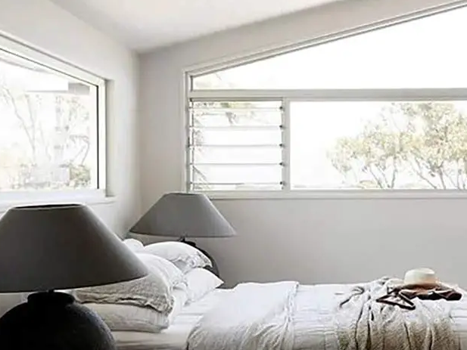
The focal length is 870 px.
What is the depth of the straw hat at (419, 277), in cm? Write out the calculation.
Edge pixels: (403, 279), (438, 280)
Real size ≈ 19.6 cm
Apparent size = √((438 - 403)² + (280 - 279)²) = 35 px
Depth = focal length × real size / apparent size = 870 × 19.6 / 35 = 487.2 cm
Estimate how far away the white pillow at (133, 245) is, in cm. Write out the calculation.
Edge pixels: (123, 239), (143, 249)
Real size ≈ 12.9 cm
Apparent size = √((143 - 123)² + (249 - 239)²) = 22 px
Depth = focal length × real size / apparent size = 870 × 12.9 / 22 = 510.1 cm
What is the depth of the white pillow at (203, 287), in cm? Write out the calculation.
Edge pixels: (187, 303), (222, 281)
Real size ≈ 23.7 cm
Apparent size = √((222 - 187)² + (303 - 281)²) = 41 px
Depth = focal length × real size / apparent size = 870 × 23.7 / 41 = 502.9 cm
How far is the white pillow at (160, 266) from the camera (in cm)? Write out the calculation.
Edge pixels: (141, 251), (184, 286)
Real size ≈ 27.9 cm
Apparent size = √((184 - 141)² + (286 - 251)²) = 55 px
Depth = focal length × real size / apparent size = 870 × 27.9 / 55 = 441.3 cm
